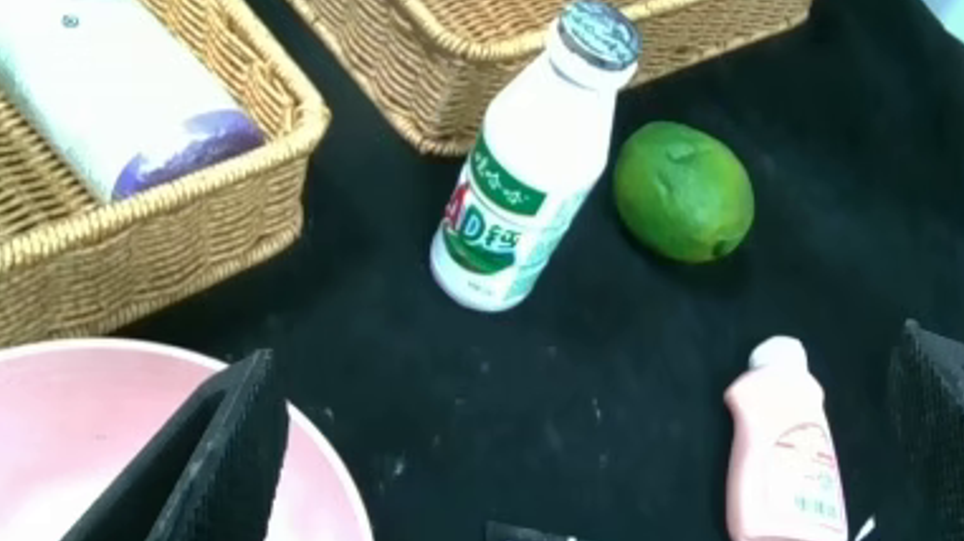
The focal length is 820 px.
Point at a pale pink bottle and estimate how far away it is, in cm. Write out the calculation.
Pixel: (785, 499)
Endpoints: (733, 452), (834, 450)
Apparent span = √((834 - 733)² + (452 - 450)²) = 101 px
Real span ≈ 4.8 cm
Depth = focal length · real span / apparent span = 820 · 4.8 / 101 = 39.0 cm
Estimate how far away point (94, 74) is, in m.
0.30
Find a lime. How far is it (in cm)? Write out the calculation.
Pixel: (684, 198)
Endpoints: (655, 248), (711, 137)
Apparent span = √((711 - 655)² + (248 - 137)²) = 124 px
Real span ≈ 6.2 cm
Depth = focal length · real span / apparent span = 820 · 6.2 / 124 = 41.0 cm
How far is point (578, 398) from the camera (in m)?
0.38
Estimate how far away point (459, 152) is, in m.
0.43
